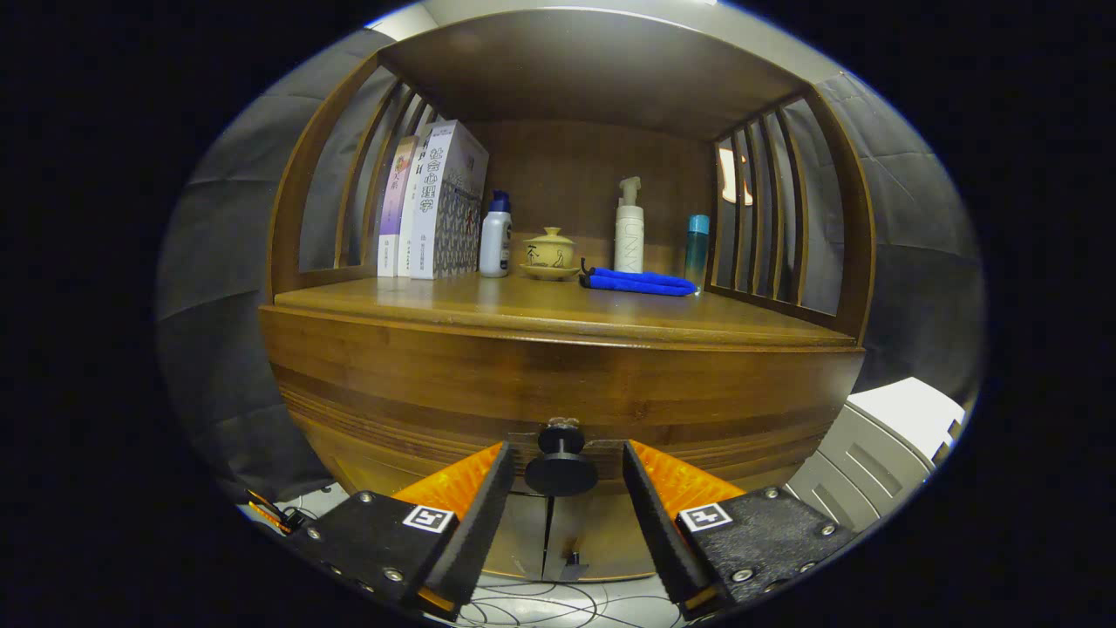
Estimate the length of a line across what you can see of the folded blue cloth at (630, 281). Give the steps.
True size ≈ 14.1 cm
Endpoints: (583, 272), (691, 293)
Size in the image = √((691 − 583)² + (293 − 272)²) = 110 px
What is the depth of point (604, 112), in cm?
36.9
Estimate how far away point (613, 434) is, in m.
0.161
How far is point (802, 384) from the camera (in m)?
0.158
